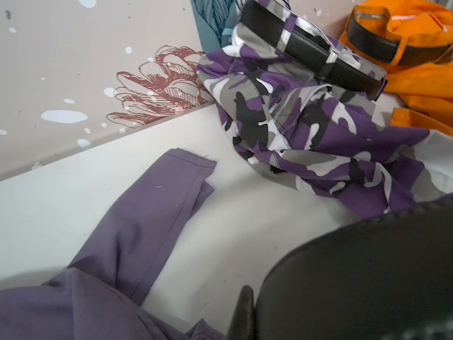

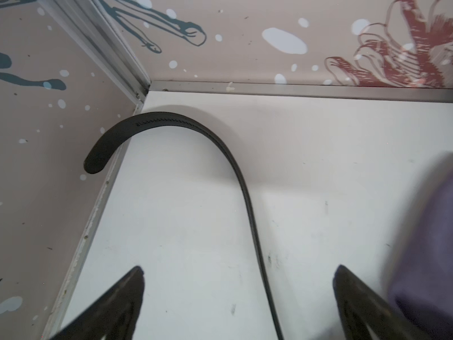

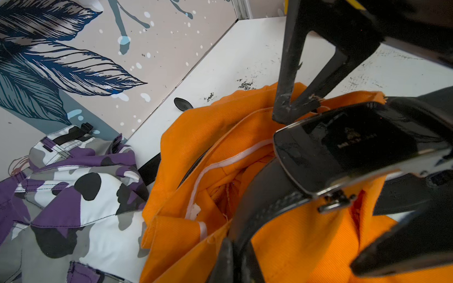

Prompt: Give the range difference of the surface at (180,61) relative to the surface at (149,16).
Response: 0.092 m

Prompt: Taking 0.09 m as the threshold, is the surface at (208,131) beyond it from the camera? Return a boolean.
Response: true

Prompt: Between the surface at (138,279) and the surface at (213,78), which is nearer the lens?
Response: the surface at (138,279)

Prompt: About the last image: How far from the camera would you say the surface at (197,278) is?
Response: 0.119 m

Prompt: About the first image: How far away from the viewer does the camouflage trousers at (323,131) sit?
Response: 0.302 m

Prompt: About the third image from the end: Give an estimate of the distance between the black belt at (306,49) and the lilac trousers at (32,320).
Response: 0.453 m

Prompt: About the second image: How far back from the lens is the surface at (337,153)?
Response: 0.239 m

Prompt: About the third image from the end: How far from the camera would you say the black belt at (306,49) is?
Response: 0.340 m

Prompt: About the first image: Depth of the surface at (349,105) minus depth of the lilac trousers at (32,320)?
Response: 0.067 m

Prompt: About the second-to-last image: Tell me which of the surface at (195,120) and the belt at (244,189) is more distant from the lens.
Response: the surface at (195,120)

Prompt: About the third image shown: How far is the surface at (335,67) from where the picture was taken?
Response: 0.126 m

